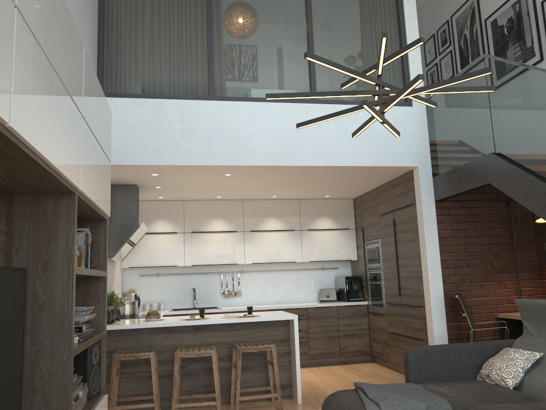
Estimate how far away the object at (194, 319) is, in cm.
478.6
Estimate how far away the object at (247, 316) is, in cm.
481.4
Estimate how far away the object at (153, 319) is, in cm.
488.1
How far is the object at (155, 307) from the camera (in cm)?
676.4
